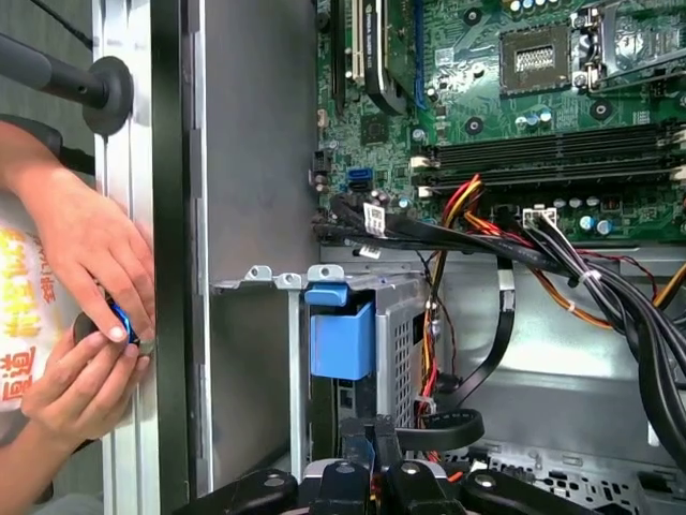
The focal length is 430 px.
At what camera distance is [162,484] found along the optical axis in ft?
0.652

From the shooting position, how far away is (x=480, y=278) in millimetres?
303

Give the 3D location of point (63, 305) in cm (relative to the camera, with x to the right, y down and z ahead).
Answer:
(-36.3, 5.7, 55.2)

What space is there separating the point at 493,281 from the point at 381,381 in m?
0.153

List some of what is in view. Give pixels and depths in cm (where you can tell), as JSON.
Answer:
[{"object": "black wire", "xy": [441, 430]}, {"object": "motherboard", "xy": [515, 107], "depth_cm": 27.7}]

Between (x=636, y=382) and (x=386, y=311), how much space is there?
190 millimetres

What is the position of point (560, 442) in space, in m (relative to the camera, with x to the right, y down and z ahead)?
(0.148, 0.122, 0.285)

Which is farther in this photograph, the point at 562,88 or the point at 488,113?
the point at 488,113

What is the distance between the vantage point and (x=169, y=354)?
195mm

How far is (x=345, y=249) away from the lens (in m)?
0.337

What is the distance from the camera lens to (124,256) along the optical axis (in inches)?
15.97

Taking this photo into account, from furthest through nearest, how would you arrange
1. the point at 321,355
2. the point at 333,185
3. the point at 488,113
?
the point at 333,185
the point at 488,113
the point at 321,355

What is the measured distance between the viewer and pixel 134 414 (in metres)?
0.456

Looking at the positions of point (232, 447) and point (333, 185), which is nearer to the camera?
point (232, 447)

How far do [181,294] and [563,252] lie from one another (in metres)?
0.187

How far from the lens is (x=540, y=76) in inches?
10.57

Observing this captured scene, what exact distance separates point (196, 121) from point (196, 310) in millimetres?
87

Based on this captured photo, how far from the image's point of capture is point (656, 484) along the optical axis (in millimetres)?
253
